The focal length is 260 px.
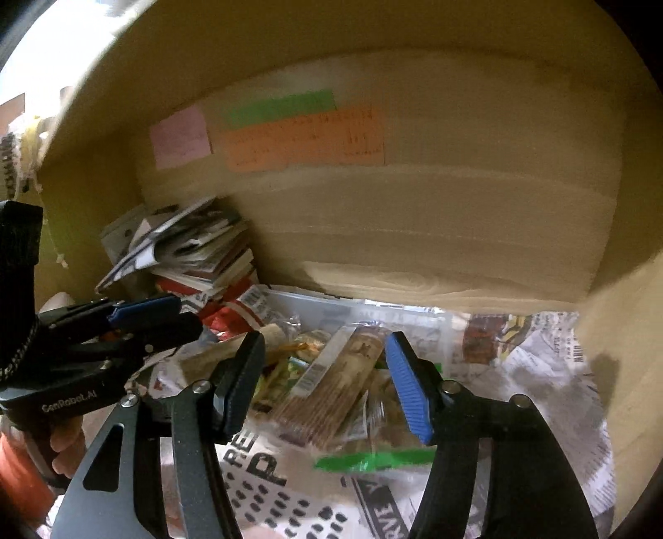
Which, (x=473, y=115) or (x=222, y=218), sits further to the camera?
(x=222, y=218)

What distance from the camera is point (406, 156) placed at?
238 millimetres

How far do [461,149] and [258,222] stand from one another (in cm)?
28.0

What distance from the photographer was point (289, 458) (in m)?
0.195

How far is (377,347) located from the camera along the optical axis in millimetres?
186

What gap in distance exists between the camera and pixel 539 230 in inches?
8.51

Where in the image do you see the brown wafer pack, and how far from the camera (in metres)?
(336,377), 0.164 metres

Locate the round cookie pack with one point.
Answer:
(265, 334)

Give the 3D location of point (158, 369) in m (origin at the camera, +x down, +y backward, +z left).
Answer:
(0.132, -0.289, 0.235)

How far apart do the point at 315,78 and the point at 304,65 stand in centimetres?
2.2

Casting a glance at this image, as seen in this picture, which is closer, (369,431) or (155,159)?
(369,431)

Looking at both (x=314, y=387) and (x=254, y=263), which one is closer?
(x=314, y=387)

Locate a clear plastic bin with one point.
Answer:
(414, 317)

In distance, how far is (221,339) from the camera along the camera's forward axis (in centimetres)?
23.2

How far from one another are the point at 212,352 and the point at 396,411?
0.491 feet

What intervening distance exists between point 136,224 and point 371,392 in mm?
506

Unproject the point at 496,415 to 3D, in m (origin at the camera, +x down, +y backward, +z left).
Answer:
(0.044, -0.058, -0.054)

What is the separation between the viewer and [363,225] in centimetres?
30.4

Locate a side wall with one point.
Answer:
(622, 353)

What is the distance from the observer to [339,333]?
202 mm

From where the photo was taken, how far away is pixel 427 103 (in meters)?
0.197
